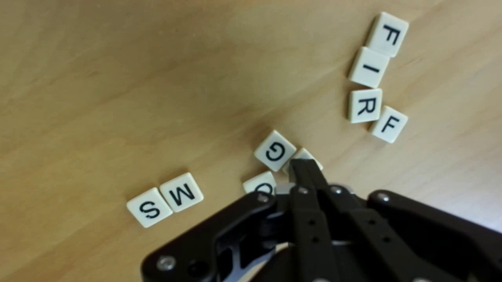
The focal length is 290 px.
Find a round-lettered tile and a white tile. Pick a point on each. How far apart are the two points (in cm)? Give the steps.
Round-lettered tile: pixel (260, 182), depth ≈ 16.8 cm
White tile: pixel (308, 157), depth ≈ 17.1 cm
Difference in the image plane ≈ 3.2 cm
Depth difference = 17.1 − 16.8 = 0.3 cm
Straight-line distance = √(difference in the image plane² + depth difference²) = √(3.2² + 0.3²) = 3.2 cm
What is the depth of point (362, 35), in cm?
15.5
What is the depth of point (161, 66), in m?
0.138
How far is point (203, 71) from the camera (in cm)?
14.3
